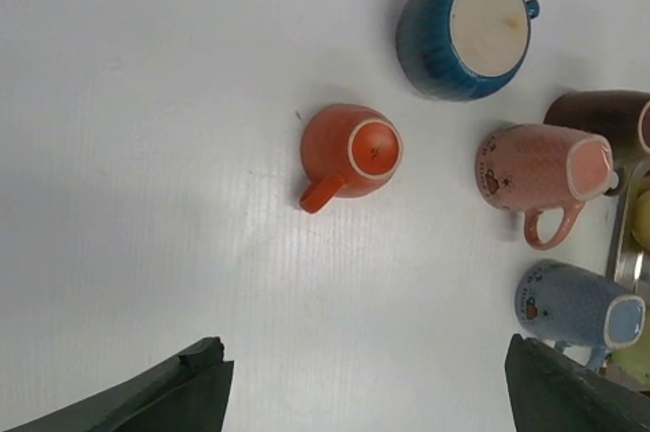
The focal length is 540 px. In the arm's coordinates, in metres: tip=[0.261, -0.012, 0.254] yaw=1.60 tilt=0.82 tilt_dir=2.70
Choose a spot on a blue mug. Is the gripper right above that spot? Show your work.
Blue mug: at (463, 34)
Going straight down, the gripper lands at: (217, 256)
Gap right in the picture: about 0.145 m
Gap up in the picture: about 0.140 m
Picture right, in the arm's axes = (cos(yaw), sin(yaw)) = (cos(1.60), sin(1.60)) = (-0.029, 1.000)
Picture up, in the arm's axes = (-sin(yaw), cos(yaw)) = (-1.000, -0.029)
Move = gap right * picture right + gap up * picture up = 0.145 * (-0.029, 1.000) + 0.140 * (-1.000, -0.029) = (-0.144, 0.141) m
Target = tip + move = (0.261, -0.012) + (-0.144, 0.141) = (0.117, 0.129) m
Length of the move = sqrt((-0.144)^2 + 0.141^2) = 0.202 m
Lined up (within 0.02 m)? 0.202 >= 0.02, so no
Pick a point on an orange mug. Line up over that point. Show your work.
Orange mug: at (351, 146)
Going straight down, the gripper lands at: (217, 256)
Gap right in the picture: about 0.073 m
Gap up in the picture: about 0.069 m
Picture right, in the arm's axes = (cos(yaw), sin(yaw)) = (cos(1.60), sin(1.60)) = (-0.029, 1.000)
Picture up, in the arm's axes = (-sin(yaw), cos(yaw)) = (-1.000, -0.029)
Move = gap right * picture right + gap up * picture up = 0.073 * (-0.029, 1.000) + 0.069 * (-1.000, -0.029) = (-0.071, 0.071) m
Target = tip + move = (0.261, -0.012) + (-0.071, 0.071) = (0.190, 0.059) m
Length of the move = sqrt((-0.071)^2 + 0.071^2) = 0.100 m
Lined up before the move (within 0.02 m)? 0.100 >= 0.02, so no
